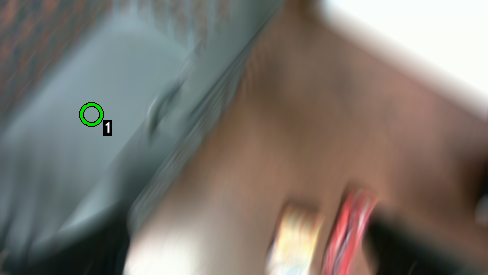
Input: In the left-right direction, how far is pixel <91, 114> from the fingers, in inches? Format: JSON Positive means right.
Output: {"right_in": -9.1}
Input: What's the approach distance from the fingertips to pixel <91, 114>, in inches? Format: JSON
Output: {"value_in": 10.7}
